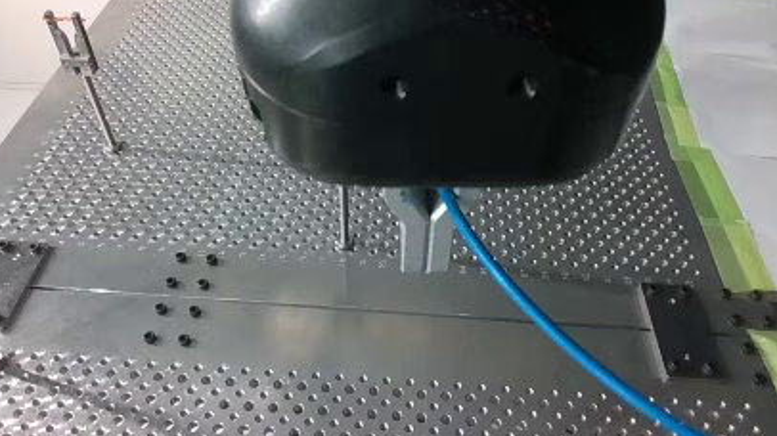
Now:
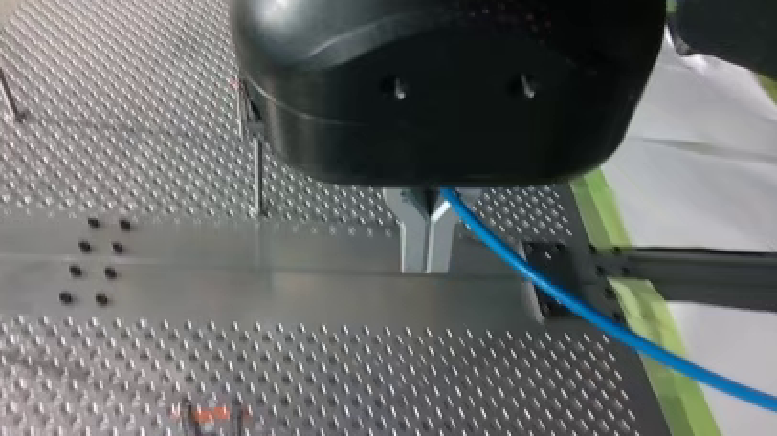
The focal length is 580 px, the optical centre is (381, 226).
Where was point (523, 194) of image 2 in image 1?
[640, 225]
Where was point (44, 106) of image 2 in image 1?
[141, 137]
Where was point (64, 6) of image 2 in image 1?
[163, 37]
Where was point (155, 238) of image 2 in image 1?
[241, 274]
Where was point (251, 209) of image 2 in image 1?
[337, 243]
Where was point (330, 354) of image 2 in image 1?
[417, 412]
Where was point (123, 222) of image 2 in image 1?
[210, 257]
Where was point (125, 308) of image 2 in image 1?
[208, 350]
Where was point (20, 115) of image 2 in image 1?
[117, 147]
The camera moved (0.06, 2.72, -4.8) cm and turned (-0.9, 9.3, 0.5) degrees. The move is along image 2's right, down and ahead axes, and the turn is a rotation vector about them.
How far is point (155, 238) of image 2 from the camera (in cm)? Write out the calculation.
In image 1: (241, 274)
Lens distortion: small
With the camera's turn undone = (241, 274) rotated by (0.9, -9.3, -0.5) degrees = (137, 269)
Shift in y = 269 - 238 = 31 px
Pixels from centre = 269 - 226 = 43 px
Depth = (focal length · move down - pixels from centre · move ahead) / shift = (580 · 2.72 - 43 · (-4.8)) / 31 = (1577.6 - (-206.4)) / 31 = 1784 / 31 = 57.5 cm
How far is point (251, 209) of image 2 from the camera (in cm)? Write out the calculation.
In image 1: (337, 243)
Lens distortion: small
With the camera's turn undone = (337, 243) rotated by (0.9, -9.3, -0.5) degrees = (240, 235)
Shift in y = 235 - 209 = 26 px
Pixels from centre = 235 - 226 = 9 px
Depth = (focal length · move down - pixels from centre · move ahead) / shift = (580 · 2.72 - 9 · (-4.8)) / 26 = (1577.6 - (-43.2)) / 26 = 1620.8 / 26 = 62.3 cm
